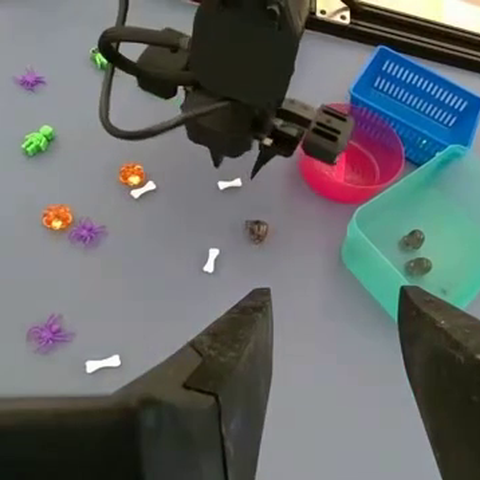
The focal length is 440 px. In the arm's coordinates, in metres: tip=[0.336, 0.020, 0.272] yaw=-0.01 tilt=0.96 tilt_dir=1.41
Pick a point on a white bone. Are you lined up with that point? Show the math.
White bone: at (110, 362)
Going straight down, the gripper lands at: (231, 455)
Offset right in the image ≈ -0.103 m
Offset up in the image ≈ 0.063 m
Image right, in the arm's axes = (cos(yaw), sin(yaw)) = (cos(-0.01), sin(-0.01)) = (1.000, -0.010)
Image up, in the arm's axes = (-sin(yaw), cos(yaw)) = (0.010, 1.000)
Move = offset right * image right + offset up * image up = -0.103 * (1.000, -0.010) + 0.063 * (0.010, 1.000) = (-0.102, 0.064) m
Goal = tip + move = (0.336, 0.020) + (-0.102, 0.064) = (0.234, 0.084) m
Length of the move = sqrt((-0.102)^2 + 0.064^2) = 0.120 m
Lined up (within 0.02 m)? 0.120 >= 0.02, so no
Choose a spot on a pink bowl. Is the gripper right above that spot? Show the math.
Pink bowl: at (366, 169)
Going straight down, the gripper lands at: (231, 455)
Offset right in the image ≈ 0.132 m
Offset up in the image ≈ 0.304 m
Image right, in the arm's axes = (cos(yaw), sin(yaw)) = (cos(-0.01), sin(-0.01)) = (1.000, -0.010)
Image up, in the arm's axes = (-sin(yaw), cos(yaw)) = (0.010, 1.000)
Move = offset right * image right + offset up * image up = 0.132 * (1.000, -0.010) + 0.304 * (0.010, 1.000) = (0.135, 0.303) m
Goal = tip + move = (0.336, 0.020) + (0.135, 0.303) = (0.471, 0.323) m
Length of the move = sqrt(0.135^2 + 0.303^2) = 0.332 m
Lined up (within 0.02 m)? 0.332 >= 0.02, so no
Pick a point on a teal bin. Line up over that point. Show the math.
Teal bin: at (452, 200)
Going straight down, the gripper lands at: (231, 455)
Offset right in the image ≈ 0.237 m
Offset up in the image ≈ 0.277 m
Image right, in the arm's axes = (cos(yaw), sin(yaw)) = (cos(-0.01), sin(-0.01)) = (1.000, -0.010)
Image up, in the arm's axes = (-sin(yaw), cos(yaw)) = (0.010, 1.000)
Move = offset right * image right + offset up * image up = 0.237 * (1.000, -0.010) + 0.277 * (0.010, 1.000) = (0.240, 0.275) m
Goal = tip + move = (0.336, 0.020) + (0.240, 0.275) = (0.576, 0.295) m
Length of the move = sqrt(0.240^2 + 0.275^2) = 0.365 m
Lined up before moving (within 0.02 m)? 0.365 >= 0.02, so no
